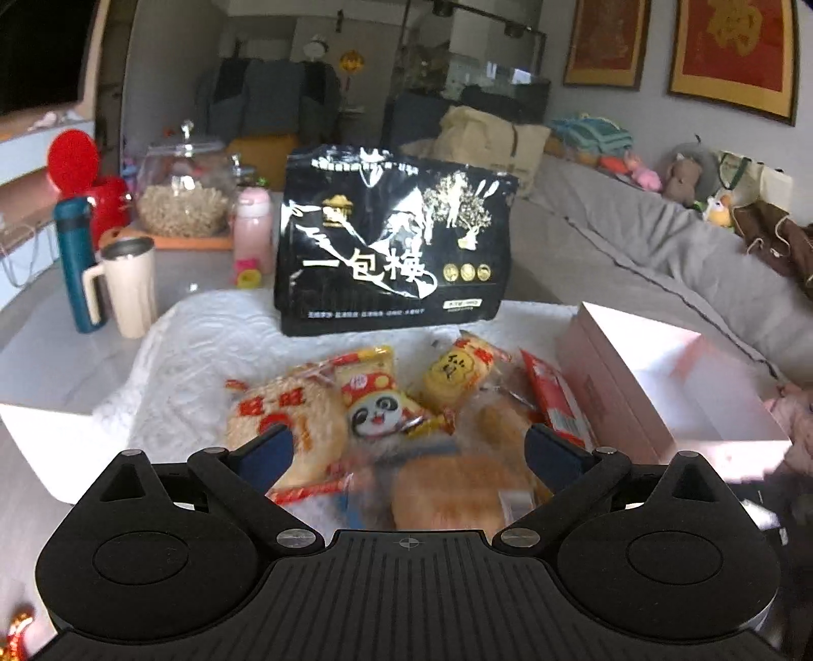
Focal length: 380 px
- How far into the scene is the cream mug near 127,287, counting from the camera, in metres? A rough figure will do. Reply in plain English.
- Relative to the camera, the cream mug near 127,287 sits at a depth of 0.43 m.
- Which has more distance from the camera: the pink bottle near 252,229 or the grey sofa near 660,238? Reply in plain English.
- Given the grey sofa near 660,238 and the pink bottle near 252,229, the farther one from the lens is the grey sofa.
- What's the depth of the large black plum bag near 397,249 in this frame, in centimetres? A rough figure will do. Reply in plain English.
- Looking through the camera, the large black plum bag near 397,249 is about 34 cm away.
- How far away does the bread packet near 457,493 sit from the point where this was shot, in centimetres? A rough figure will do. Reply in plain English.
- The estimated depth of the bread packet near 457,493 from the camera is 17 cm.
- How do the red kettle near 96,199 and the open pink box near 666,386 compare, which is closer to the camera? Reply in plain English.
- Between the red kettle near 96,199 and the open pink box near 666,386, the one closer to the camera is the open pink box.
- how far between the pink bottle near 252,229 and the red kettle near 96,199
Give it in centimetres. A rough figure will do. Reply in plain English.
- The pink bottle near 252,229 and the red kettle near 96,199 are 59 cm apart.
